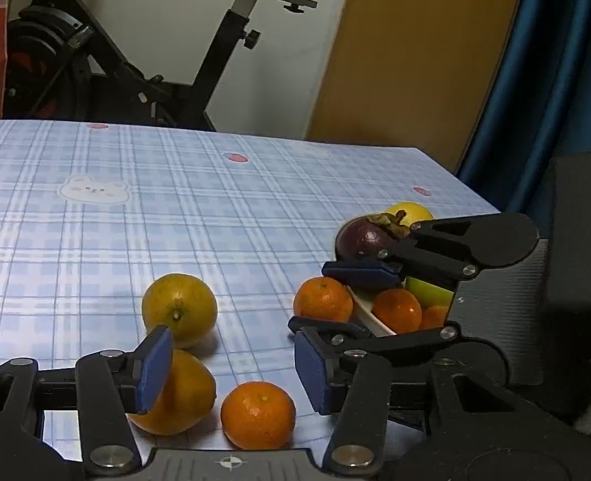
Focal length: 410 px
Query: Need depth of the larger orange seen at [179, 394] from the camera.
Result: 0.158m
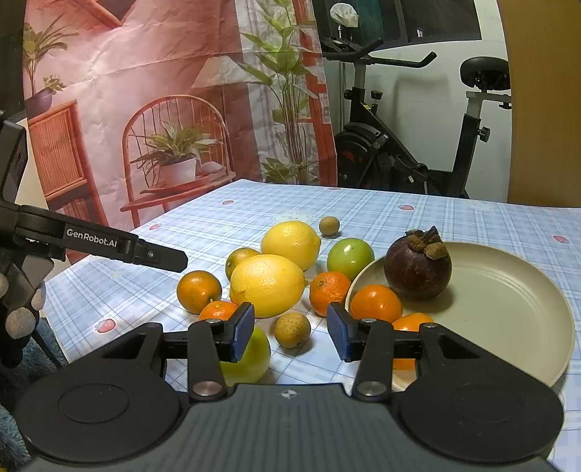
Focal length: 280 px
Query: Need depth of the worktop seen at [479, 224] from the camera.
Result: 0.342m
